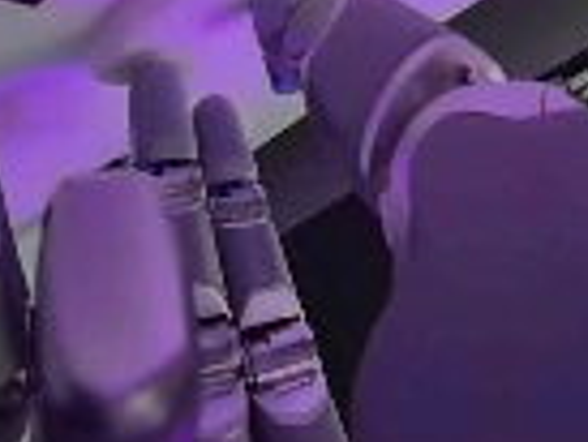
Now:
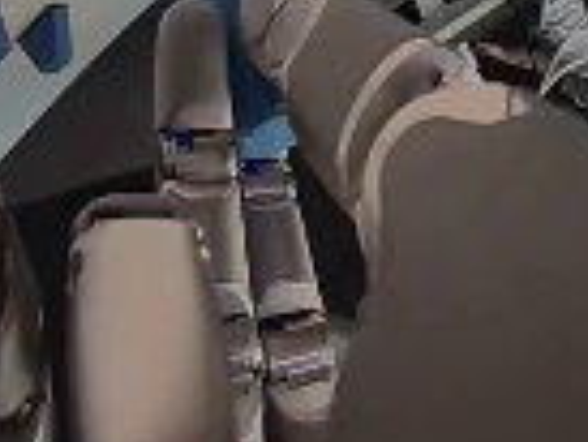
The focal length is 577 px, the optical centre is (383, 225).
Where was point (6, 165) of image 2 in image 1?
hidden
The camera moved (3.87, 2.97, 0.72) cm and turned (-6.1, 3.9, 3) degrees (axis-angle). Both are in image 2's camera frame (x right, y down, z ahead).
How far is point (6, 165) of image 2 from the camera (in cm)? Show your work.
Same point in image 1: hidden, so can't triangulate
Depth by eye ≈ 33.9 cm
